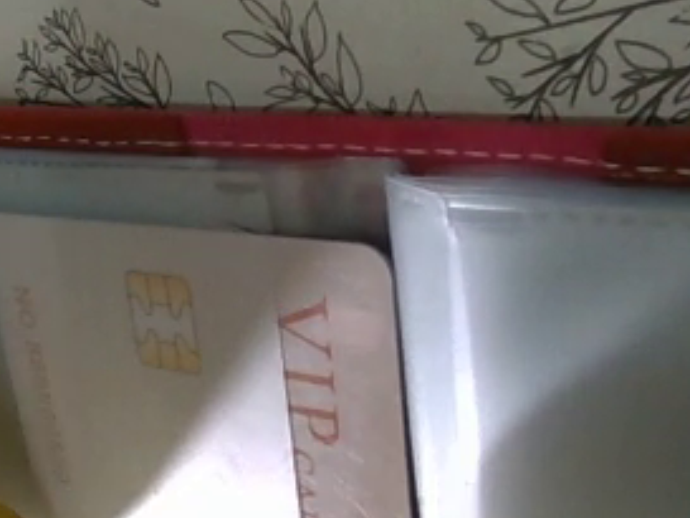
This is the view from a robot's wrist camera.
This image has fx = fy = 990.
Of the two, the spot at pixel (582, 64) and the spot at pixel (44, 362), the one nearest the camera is the spot at pixel (582, 64).
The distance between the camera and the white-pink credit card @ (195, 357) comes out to 108 millimeters.
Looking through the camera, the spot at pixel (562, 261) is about 84 millimeters away.
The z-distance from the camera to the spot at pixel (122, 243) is 108 millimeters.
